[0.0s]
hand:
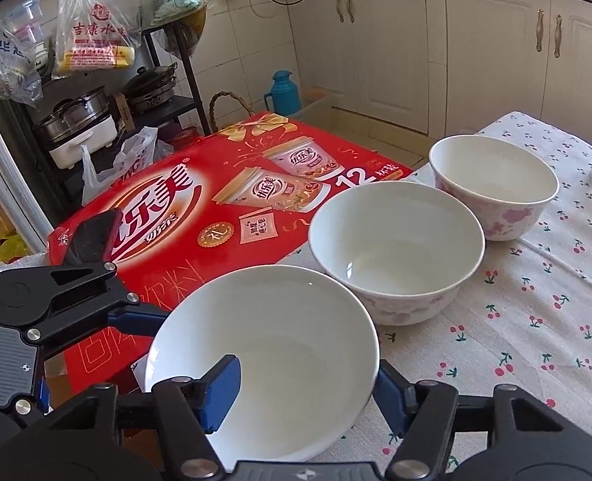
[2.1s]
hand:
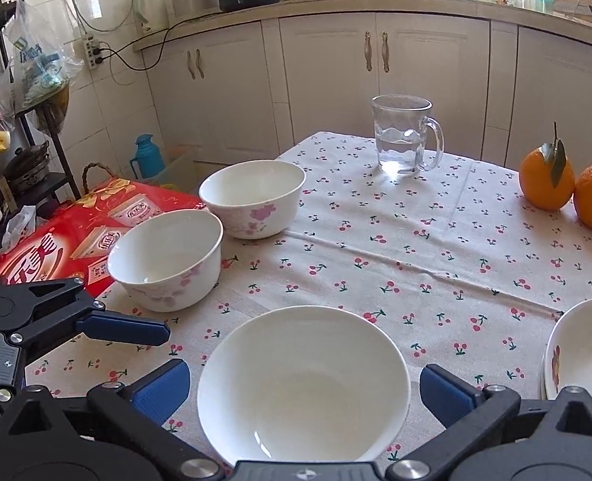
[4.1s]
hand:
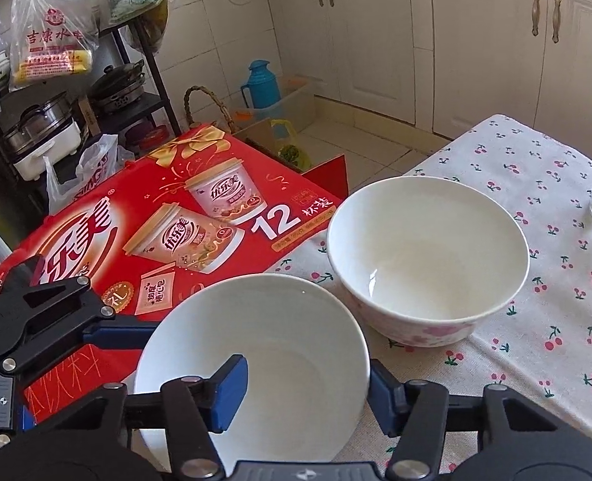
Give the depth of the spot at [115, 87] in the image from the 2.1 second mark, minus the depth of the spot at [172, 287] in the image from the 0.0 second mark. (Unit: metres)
1.198 m

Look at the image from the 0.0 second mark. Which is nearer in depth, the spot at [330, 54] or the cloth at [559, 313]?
the cloth at [559, 313]

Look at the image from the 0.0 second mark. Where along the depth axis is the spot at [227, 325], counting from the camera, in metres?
0.167 m

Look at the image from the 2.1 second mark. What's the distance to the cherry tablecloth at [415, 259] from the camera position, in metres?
0.328 m

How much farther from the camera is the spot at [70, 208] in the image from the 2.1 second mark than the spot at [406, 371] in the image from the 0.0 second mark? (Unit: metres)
0.387 m

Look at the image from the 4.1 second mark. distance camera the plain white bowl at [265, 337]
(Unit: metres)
0.173 m

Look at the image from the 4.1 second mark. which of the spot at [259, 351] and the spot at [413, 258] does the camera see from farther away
the spot at [413, 258]

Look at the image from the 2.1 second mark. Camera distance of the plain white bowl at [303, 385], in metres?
0.217 m

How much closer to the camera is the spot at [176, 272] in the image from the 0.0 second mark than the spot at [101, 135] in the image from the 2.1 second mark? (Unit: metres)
1.208 m

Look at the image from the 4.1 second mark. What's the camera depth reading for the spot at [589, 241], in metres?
0.223 m

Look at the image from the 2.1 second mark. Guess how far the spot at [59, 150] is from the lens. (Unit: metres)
1.085 m

